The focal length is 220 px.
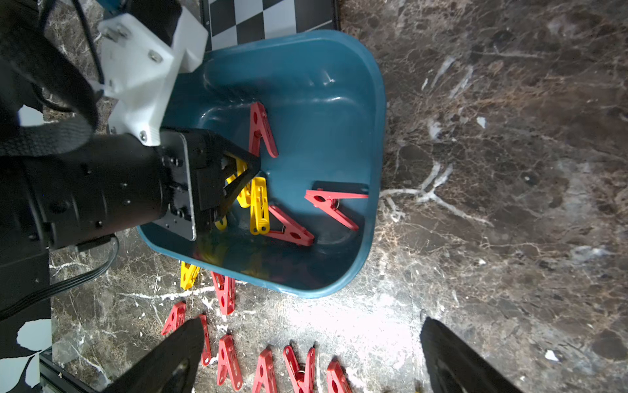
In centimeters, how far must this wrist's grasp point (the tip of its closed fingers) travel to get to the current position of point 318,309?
13.4

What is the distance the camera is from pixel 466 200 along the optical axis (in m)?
0.168

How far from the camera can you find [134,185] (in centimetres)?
12.8

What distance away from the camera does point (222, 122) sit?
0.257 m

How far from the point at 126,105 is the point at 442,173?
0.746ft

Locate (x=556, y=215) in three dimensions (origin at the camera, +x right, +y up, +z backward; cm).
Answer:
(16.5, -0.9, -14.8)

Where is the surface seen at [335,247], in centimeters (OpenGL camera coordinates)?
(2.3, -3.9, -20.3)

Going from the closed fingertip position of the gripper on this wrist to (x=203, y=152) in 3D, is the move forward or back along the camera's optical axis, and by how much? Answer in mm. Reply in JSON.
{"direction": "forward", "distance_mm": 42}

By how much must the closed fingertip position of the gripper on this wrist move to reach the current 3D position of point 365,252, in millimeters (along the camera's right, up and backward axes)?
(32, 23, -37)

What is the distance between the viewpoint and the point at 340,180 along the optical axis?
0.668 feet

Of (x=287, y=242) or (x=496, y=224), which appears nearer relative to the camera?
(x=496, y=224)

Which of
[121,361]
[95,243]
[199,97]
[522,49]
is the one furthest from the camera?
[121,361]

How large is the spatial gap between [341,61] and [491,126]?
0.117 metres

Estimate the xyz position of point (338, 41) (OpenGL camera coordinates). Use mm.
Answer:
(17, 92, -136)

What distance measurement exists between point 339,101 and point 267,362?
0.258 meters

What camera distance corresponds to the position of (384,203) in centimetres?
19.2

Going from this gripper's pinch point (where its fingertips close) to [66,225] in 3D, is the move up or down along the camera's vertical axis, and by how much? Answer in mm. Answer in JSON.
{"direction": "up", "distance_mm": 40}

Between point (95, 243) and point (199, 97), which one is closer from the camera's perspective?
point (95, 243)

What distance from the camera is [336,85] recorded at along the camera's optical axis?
19.2 cm

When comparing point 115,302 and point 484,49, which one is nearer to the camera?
point 484,49

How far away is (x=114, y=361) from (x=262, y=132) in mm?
451

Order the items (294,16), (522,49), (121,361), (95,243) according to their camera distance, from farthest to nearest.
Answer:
(121,361) > (294,16) > (522,49) > (95,243)

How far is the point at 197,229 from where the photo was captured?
0.146 metres

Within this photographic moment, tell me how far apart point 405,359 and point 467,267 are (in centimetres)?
9.0

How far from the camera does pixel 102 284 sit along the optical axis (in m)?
0.382

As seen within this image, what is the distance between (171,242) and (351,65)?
0.221m

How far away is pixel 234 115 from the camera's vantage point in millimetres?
250
